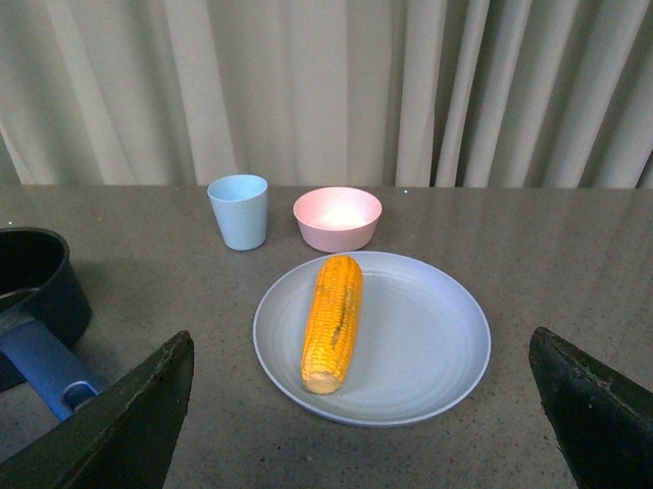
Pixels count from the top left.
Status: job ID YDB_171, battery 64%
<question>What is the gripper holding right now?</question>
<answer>Nothing</answer>
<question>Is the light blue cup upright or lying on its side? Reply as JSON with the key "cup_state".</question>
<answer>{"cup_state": "upright"}</answer>
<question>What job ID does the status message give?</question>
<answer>YDB_171</answer>
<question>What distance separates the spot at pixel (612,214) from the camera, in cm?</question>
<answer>62.9</answer>
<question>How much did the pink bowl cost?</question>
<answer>I can't tell the price of the pink bowl from a photo.</answer>
